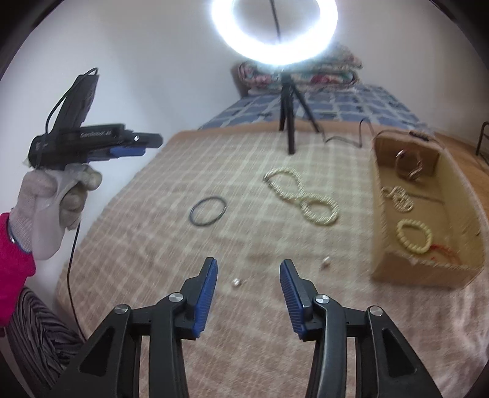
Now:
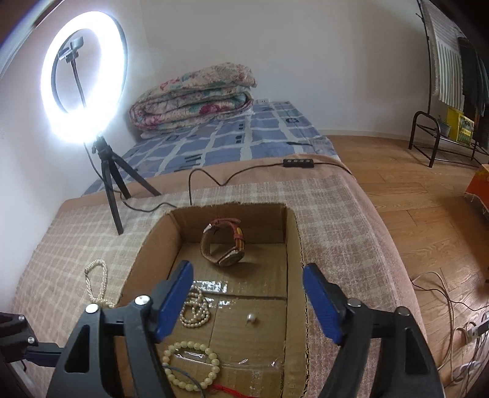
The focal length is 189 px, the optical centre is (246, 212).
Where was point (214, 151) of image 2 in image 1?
[345, 113]
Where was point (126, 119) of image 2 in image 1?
[233, 73]
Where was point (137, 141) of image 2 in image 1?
[242, 95]
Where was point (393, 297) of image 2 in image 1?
[484, 217]
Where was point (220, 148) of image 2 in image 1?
[348, 112]
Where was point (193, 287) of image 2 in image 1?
[396, 188]
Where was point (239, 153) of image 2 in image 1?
[369, 119]
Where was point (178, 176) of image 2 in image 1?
[330, 123]
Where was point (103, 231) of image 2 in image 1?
[267, 151]
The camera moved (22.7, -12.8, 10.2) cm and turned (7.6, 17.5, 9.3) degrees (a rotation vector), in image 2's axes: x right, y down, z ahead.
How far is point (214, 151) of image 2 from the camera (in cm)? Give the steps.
In image 1: (345, 113)
Lens distortion: too large to triangulate
Depth ≈ 58.7 cm
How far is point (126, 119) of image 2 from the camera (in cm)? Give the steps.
In image 1: (233, 73)
Lens distortion: too large to triangulate
Depth ≈ 87.9 cm
